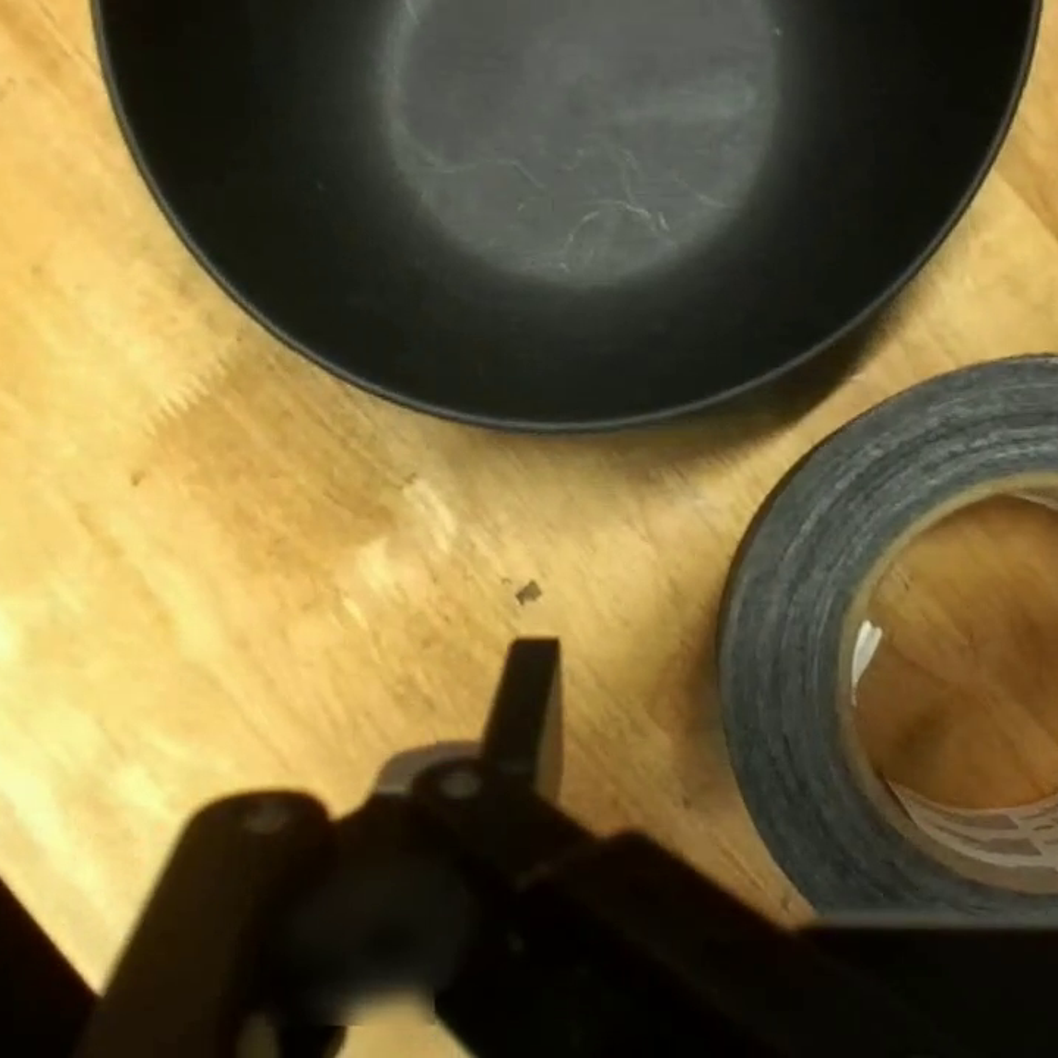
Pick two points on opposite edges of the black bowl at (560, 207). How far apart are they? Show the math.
Actual span ≈ 14.2 cm
Edge pixels: (168, 215), (958, 215)
Span in pixels = 958 − 168 = 790 px
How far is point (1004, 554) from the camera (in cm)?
25.5
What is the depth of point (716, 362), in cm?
21.0
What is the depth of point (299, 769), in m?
0.268
